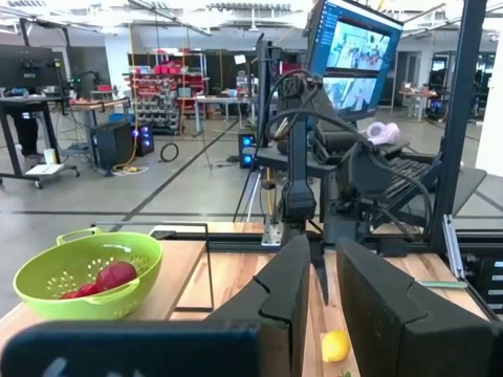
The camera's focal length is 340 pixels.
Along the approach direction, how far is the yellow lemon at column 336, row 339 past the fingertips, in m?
0.266m
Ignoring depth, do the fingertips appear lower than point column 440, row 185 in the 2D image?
yep
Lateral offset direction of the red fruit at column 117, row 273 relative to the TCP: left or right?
left
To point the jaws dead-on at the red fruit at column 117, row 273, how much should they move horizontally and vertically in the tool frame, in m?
0.241m left, then 0.197m down
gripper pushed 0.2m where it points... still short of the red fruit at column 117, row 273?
yep
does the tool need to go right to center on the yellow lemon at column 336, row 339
yep
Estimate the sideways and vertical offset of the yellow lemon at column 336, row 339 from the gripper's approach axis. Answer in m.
0.050m right, then 0.290m down
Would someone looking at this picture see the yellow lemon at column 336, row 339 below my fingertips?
yep
